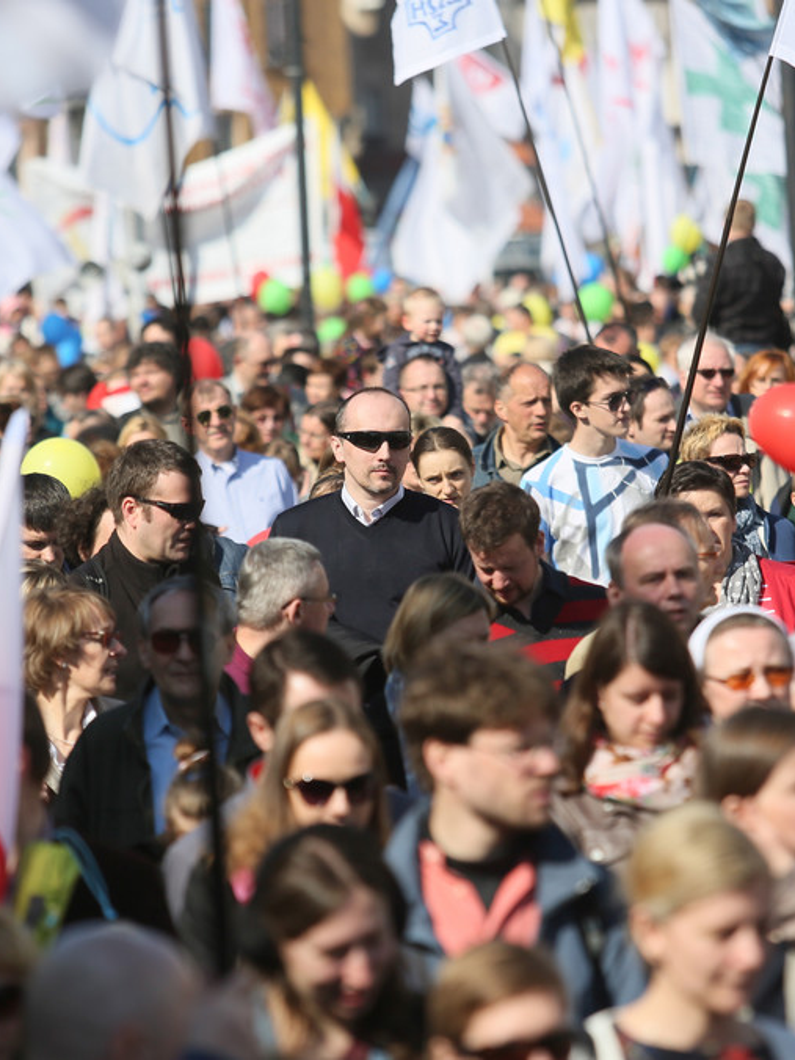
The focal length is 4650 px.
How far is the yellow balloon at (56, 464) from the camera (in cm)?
1821.9
